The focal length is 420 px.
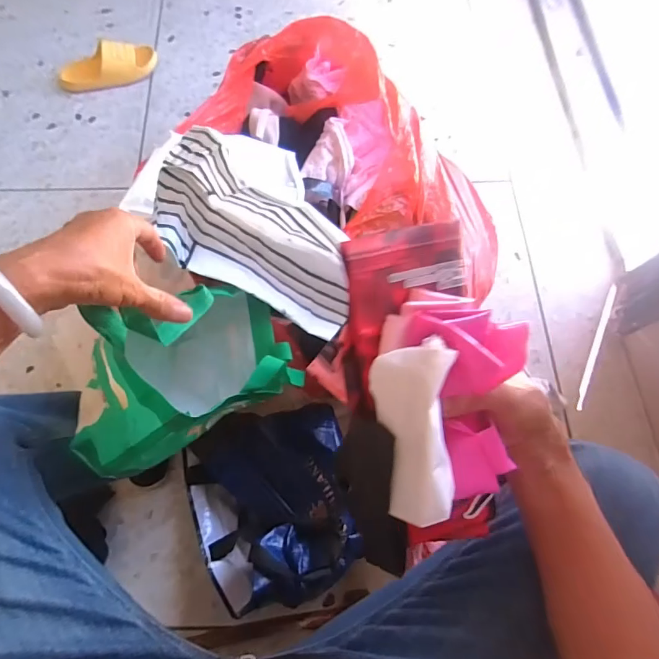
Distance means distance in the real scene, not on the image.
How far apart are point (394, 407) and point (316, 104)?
0.704m

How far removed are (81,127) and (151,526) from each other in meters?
0.978

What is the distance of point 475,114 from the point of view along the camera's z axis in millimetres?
1094

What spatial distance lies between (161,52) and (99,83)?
0.199 metres

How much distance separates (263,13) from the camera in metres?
1.248

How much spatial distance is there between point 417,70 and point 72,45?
96.8 centimetres

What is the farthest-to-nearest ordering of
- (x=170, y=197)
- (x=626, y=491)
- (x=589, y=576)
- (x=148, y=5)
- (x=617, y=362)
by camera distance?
(x=148, y=5) > (x=617, y=362) > (x=170, y=197) > (x=626, y=491) > (x=589, y=576)

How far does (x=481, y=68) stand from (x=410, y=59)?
190 mm

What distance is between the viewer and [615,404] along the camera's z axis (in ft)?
2.985

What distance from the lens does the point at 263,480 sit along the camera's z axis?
2.290ft

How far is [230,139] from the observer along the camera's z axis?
2.300ft

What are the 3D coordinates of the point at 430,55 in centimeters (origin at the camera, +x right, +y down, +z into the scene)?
(27.3, -74.9, 118.7)

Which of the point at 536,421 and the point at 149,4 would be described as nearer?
the point at 536,421

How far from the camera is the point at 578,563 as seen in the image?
0.314m

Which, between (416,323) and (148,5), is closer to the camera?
(416,323)

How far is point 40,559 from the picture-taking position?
1.190ft

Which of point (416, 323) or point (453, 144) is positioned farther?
point (453, 144)

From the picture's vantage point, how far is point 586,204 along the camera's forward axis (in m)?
0.963

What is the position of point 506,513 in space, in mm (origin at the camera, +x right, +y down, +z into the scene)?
(158, 167, 390)

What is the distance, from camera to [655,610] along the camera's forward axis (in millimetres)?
306

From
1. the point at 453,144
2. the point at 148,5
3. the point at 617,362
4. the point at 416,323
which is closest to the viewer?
the point at 416,323

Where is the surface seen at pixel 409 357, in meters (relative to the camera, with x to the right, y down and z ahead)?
(0.046, 0.017, 0.249)

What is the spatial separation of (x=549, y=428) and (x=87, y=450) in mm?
457
